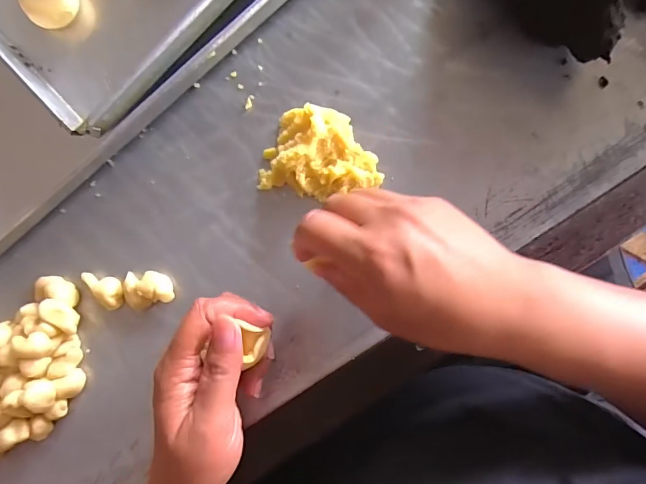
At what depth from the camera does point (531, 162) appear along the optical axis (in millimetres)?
317

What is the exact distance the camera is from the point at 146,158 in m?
0.356

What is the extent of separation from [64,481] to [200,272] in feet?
0.647

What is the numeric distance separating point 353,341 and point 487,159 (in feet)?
0.583

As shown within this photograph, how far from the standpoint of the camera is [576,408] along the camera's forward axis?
29.3cm

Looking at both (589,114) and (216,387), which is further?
(589,114)

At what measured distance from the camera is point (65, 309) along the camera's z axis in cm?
33.4

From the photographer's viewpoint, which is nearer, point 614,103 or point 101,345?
point 614,103

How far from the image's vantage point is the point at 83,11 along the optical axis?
1.100ft

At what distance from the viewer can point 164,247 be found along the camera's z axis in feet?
1.143

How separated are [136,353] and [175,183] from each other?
5.71 inches

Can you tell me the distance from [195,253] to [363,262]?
0.174m

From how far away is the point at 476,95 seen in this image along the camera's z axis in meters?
0.326

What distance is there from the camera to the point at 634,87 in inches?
12.14

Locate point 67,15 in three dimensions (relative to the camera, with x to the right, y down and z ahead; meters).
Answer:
(-0.196, -0.175, 0.323)

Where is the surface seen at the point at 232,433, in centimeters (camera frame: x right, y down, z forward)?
(-5.4, 11.6, 25.1)

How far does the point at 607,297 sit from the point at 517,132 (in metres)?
0.148

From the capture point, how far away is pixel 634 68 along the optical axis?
0.309 meters

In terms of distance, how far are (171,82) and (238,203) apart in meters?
0.107

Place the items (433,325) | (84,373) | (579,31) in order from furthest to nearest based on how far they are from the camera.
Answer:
(84,373)
(579,31)
(433,325)

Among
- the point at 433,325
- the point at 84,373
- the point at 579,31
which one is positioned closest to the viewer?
the point at 433,325

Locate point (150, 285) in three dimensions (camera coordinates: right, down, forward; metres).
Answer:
(-0.137, 0.035, 0.333)

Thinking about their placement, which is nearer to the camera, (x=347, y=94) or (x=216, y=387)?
(x=216, y=387)
